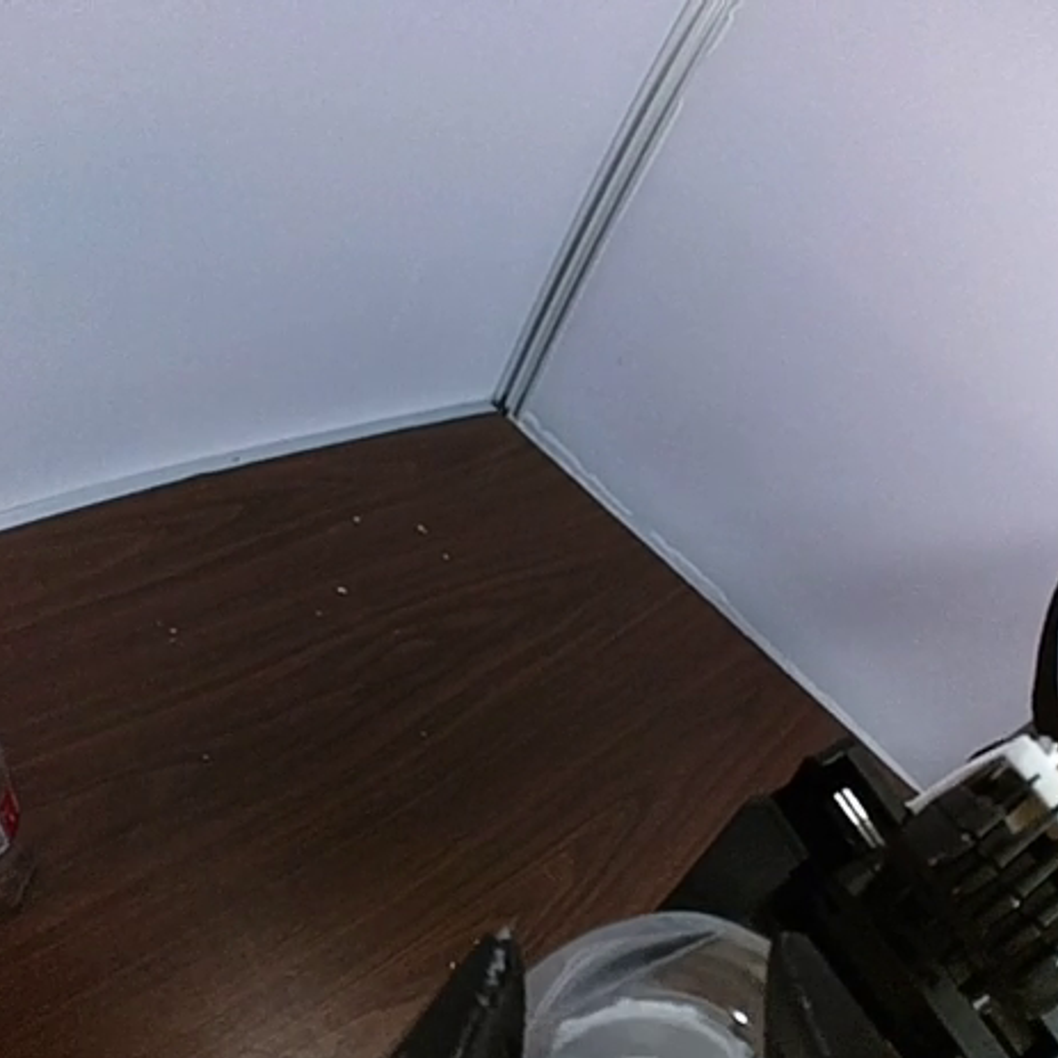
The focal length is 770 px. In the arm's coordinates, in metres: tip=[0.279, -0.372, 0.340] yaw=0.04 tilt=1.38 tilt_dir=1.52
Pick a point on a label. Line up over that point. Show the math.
Label: at (1, 832)
Spot straight below the gripper: below the picture
Offset right in the picture ≈ -0.195 m
Offset up in the picture ≈ 0.083 m
Picture right, in the arm's axes = (cos(yaw), sin(yaw)) = (cos(0.04), sin(0.04)) = (0.999, 0.040)
Picture up, in the arm's axes = (-sin(yaw), cos(yaw)) = (-0.040, 0.999)
Move = offset right × picture right + offset up × picture up = -0.195 × (0.999, 0.040) + 0.083 × (-0.040, 0.999) = (-0.198, 0.075) m
New position = tip + move = (0.279, -0.372) + (-0.198, 0.075) = (0.081, -0.297) m
Length of the move = √((-0.198)² + 0.075²) = 0.212 m
Already lined up (within 0.02 m)? 0.212 ≥ 0.02, so no
